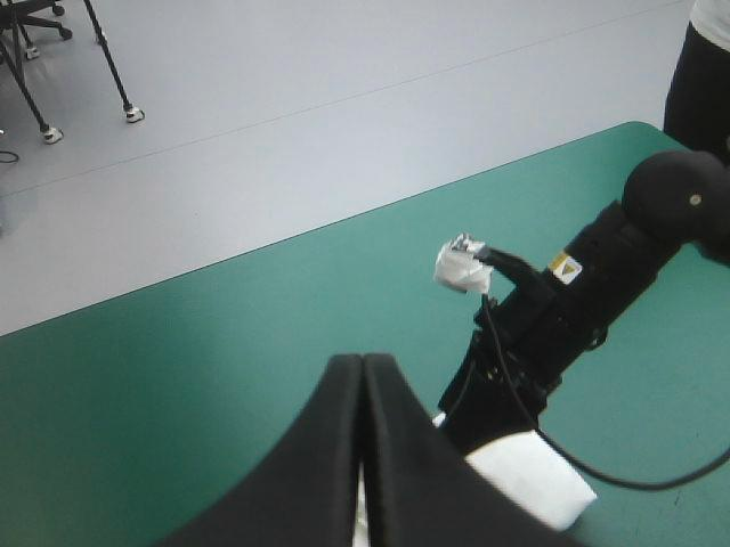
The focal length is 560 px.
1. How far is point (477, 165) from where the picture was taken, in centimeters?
Somewhere near 230.5 centimeters.
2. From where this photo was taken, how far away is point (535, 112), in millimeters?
2549 millimeters, roughly.
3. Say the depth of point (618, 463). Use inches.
Close to 22.0 inches.
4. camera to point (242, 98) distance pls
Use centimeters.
Point (242, 98) sits about 280.2 centimeters away.
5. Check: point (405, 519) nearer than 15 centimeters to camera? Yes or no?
yes
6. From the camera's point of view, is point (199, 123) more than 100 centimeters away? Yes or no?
yes
